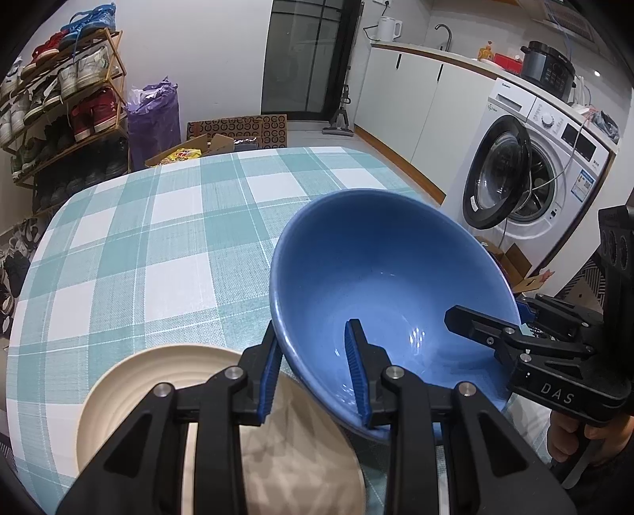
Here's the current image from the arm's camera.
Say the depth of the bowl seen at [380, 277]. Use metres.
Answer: 0.196 metres
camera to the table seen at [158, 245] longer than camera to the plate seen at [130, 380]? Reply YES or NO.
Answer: YES
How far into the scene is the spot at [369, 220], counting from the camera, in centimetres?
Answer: 18.0 centimetres
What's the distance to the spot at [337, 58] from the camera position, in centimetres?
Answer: 138.7 centimetres
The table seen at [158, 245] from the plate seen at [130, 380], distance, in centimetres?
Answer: 17.0 centimetres
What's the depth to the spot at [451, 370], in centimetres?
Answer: 14.6 centimetres
